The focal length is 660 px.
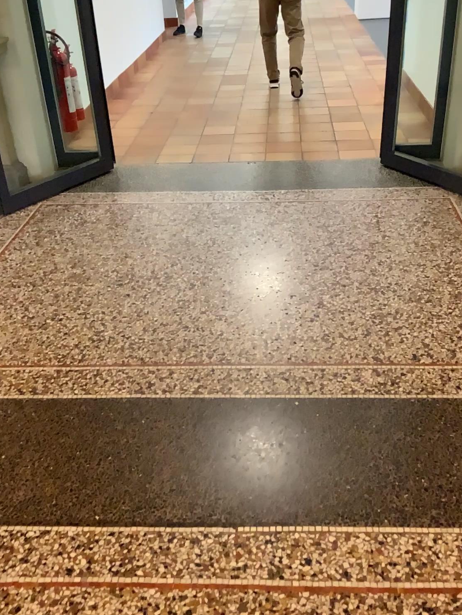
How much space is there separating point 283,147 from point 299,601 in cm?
357

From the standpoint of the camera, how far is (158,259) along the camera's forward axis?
10.7ft

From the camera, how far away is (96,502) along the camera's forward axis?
6.24ft

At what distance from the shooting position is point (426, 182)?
13.1 ft

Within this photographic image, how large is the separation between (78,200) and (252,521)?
2.71 meters

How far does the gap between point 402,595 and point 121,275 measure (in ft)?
6.50

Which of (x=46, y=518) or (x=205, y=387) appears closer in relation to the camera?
(x=46, y=518)

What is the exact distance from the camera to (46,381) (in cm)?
244

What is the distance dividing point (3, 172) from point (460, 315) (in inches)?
110

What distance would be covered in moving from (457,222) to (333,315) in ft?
3.90

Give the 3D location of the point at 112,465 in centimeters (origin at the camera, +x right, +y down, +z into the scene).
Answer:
(-36, 48, 204)

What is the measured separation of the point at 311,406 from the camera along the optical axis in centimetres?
225

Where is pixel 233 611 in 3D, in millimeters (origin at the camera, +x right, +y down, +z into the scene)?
(7, 722, 1589)

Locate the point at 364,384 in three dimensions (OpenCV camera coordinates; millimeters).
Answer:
(470, 270, 2324)

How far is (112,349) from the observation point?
8.49 ft

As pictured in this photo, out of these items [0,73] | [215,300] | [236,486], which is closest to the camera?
[236,486]

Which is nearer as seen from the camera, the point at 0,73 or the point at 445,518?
the point at 445,518

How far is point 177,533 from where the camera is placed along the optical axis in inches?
69.9

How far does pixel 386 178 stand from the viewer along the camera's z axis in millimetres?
4095

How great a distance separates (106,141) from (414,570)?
3329 mm

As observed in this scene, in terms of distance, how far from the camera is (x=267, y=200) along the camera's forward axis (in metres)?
3.87

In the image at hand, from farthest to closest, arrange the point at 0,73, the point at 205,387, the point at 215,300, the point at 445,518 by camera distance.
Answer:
1. the point at 0,73
2. the point at 215,300
3. the point at 205,387
4. the point at 445,518

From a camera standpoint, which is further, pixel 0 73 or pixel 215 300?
pixel 0 73
